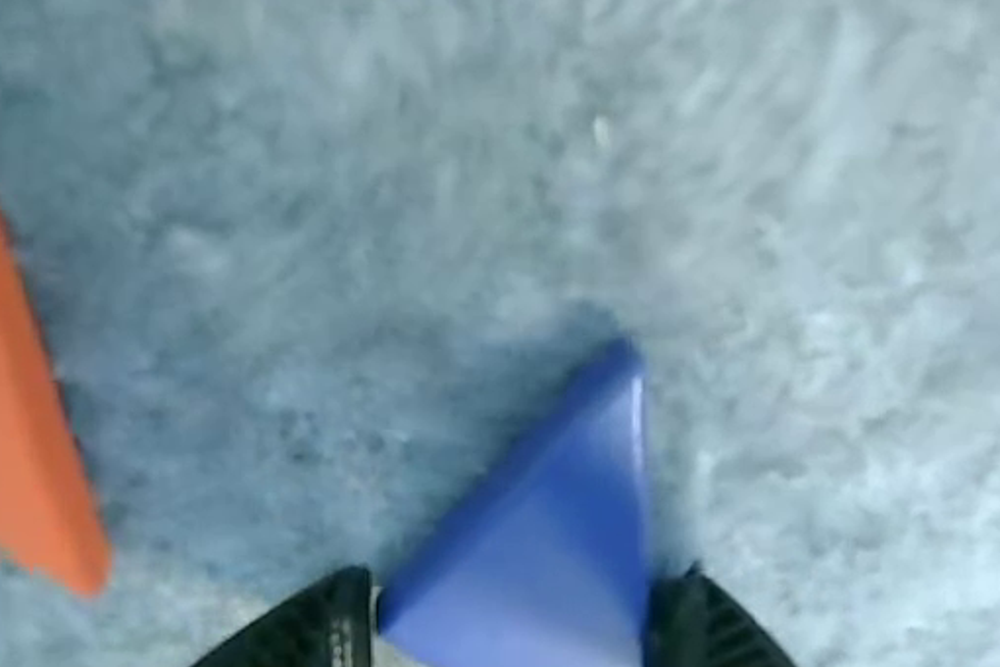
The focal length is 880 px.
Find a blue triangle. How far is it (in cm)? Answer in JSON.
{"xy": [520, 601], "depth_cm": 10.8}
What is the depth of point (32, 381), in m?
0.101
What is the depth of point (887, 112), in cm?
9.2
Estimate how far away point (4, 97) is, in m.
0.093
